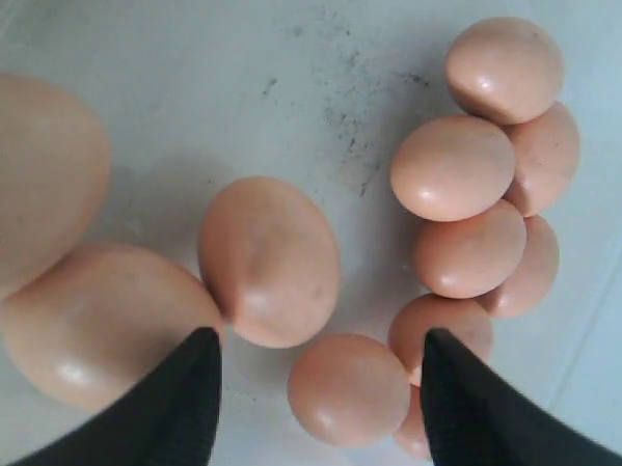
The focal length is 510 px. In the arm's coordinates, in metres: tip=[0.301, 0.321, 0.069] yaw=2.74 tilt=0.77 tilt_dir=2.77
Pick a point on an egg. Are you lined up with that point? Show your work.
Egg: at (348, 389)
Where the gripper would land if lowered vertically: (225, 301)
Error right in the picture: about 0.045 m
Error up in the picture: about -0.049 m
Picture right, in the arm's axes = (cos(yaw), sin(yaw)) = (cos(2.74), sin(2.74)) = (-0.920, 0.391)
Picture up, in the arm's axes = (-sin(yaw), cos(yaw)) = (-0.391, -0.920)
Move = error right * picture right + error up * picture up = 0.045 * (-0.920, 0.391) + (-0.049) * (-0.391, -0.920) = (-0.022, 0.063) m
New position = tip + move = (0.301, 0.321) + (-0.022, 0.063) = (0.279, 0.384) m
Distance to move = sqrt((-0.022)^2 + 0.063^2) = 0.067 m
Lined up (within 0.02 m)? 0.067 >= 0.02, so no
